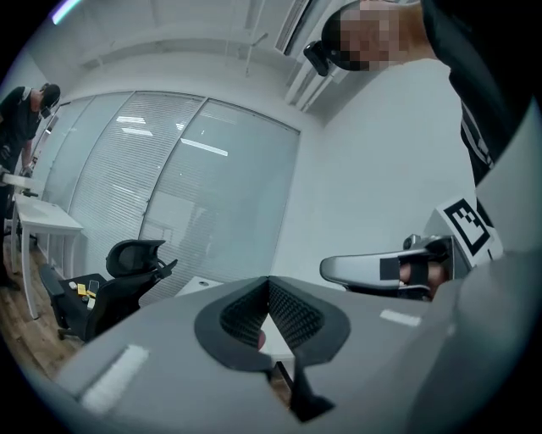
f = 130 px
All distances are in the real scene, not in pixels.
From pixel 168,129 to pixel 244,203 it is 99.9cm.
The scene depth at pixel 372,138 is 69.2cm.
Straight-line distance, pixel 292,208 to pixel 349,238: 51.2cm.
Looking at pixel 244,203 and pixel 319,185, the camera sits closer to pixel 244,203.
From the viewpoint of this photo, pixel 292,208 is 107.8cm away.
The range from the camera to pixel 168,129 is 83.8cm.
